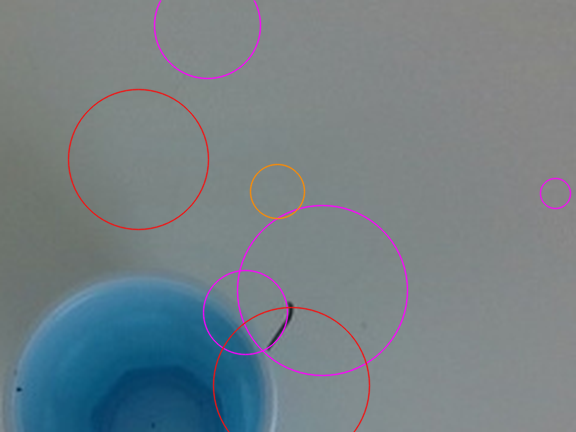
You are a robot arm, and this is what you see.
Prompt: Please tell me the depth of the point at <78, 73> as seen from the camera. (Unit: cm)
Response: 39.6 cm

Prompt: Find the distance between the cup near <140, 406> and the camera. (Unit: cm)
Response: 36.1 cm

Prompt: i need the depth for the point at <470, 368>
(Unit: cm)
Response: 37.1 cm

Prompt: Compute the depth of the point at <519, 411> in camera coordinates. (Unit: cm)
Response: 36.7 cm

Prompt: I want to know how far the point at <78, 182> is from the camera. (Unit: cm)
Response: 38.4 cm

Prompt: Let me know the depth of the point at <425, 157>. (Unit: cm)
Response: 39.3 cm

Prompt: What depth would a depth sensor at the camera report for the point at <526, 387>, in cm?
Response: 37.0 cm

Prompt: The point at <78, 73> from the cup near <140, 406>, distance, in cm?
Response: 12.4 cm

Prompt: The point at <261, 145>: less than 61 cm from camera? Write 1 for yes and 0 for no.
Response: 1

